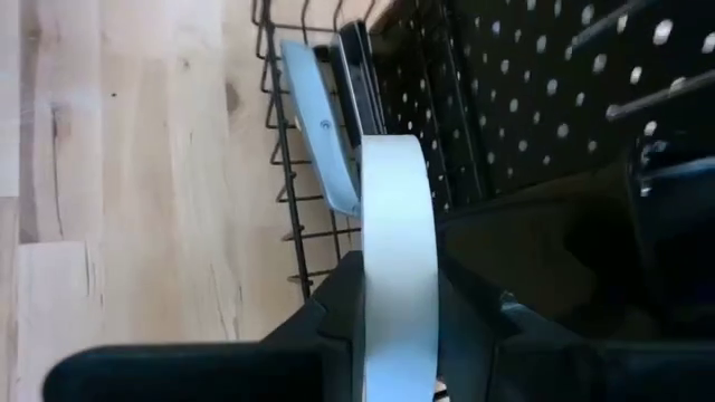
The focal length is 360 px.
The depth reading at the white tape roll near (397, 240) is 9 centimetres.
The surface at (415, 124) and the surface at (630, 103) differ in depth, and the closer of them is the surface at (630, 103).
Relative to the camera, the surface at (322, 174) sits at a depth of 28 centimetres.
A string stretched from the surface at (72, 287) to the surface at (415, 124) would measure 28 centimetres.
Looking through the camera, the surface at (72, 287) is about 23 centimetres away.
